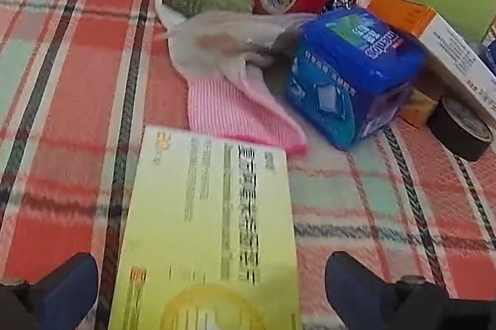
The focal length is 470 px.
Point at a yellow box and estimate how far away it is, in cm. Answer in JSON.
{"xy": [205, 306], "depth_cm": 15.4}
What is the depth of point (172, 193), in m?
0.187
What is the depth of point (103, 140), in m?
0.230
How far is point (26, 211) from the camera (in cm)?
18.9
